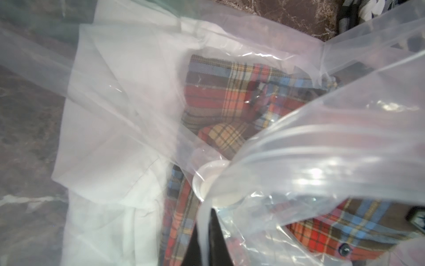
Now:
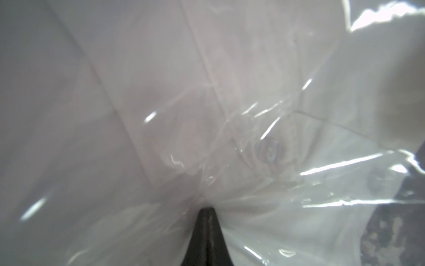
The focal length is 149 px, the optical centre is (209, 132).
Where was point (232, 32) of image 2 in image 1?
[126, 64]
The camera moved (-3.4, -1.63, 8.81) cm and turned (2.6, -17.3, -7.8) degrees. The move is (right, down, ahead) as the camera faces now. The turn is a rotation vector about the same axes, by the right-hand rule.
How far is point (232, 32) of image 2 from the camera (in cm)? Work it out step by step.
Match in image 1: (126, 64)
Lens distortion: small, but non-square pixels can throw off triangulation
Depth by eye ≈ 6.8 cm
